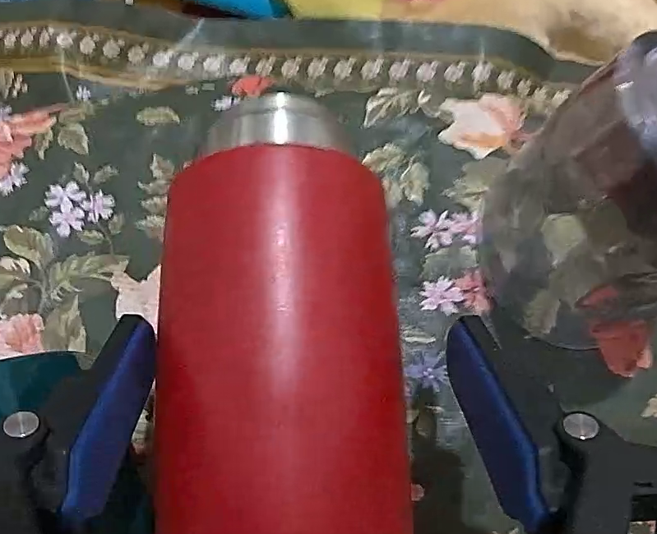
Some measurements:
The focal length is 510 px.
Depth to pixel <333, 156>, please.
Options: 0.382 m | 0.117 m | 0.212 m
0.117 m
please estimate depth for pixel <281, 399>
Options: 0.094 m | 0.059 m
0.094 m
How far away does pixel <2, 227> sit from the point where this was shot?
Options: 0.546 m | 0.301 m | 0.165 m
0.165 m
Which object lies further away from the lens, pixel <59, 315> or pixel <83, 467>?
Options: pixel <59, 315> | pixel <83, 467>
pixel <59, 315>
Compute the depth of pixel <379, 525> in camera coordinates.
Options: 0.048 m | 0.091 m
0.091 m
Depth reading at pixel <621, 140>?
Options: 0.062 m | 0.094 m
0.094 m
